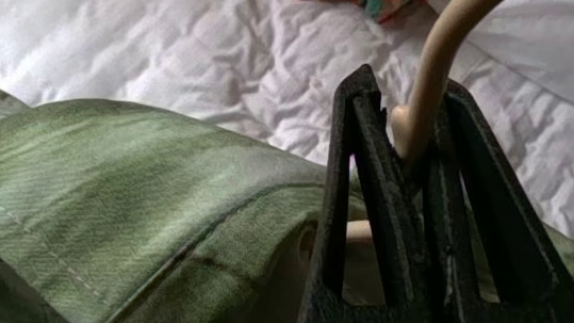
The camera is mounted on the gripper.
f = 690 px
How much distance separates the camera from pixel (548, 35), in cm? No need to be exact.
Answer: About 96cm from the camera.
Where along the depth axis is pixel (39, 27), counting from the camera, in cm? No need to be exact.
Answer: It's roughly 96cm from the lens.
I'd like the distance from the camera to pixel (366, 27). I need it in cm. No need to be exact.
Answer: About 104cm.
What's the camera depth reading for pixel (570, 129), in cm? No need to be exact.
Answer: Maybe 100cm.
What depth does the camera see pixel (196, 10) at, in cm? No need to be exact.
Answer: I'd estimate 101cm.
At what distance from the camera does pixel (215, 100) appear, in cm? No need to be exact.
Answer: Its depth is about 95cm.
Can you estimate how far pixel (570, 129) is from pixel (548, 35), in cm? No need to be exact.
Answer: Somewhere around 15cm.
